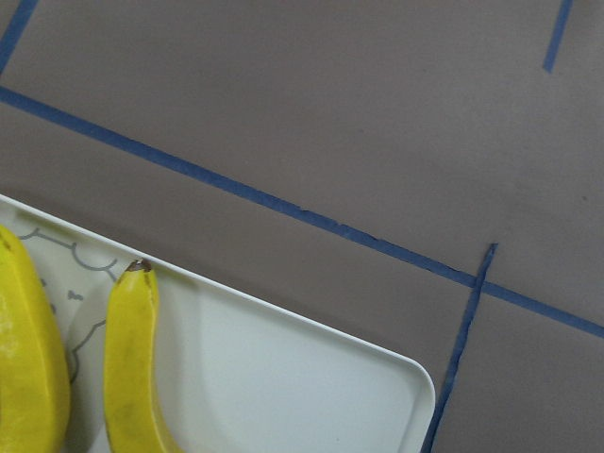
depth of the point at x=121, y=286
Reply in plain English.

Measured from the camera, the point at x=121, y=286 is 28 centimetres away.

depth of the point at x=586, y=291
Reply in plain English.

Measured from the camera, the point at x=586, y=291 is 40 centimetres away.

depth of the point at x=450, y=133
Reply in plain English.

Measured from the camera, the point at x=450, y=133 is 37 centimetres away.

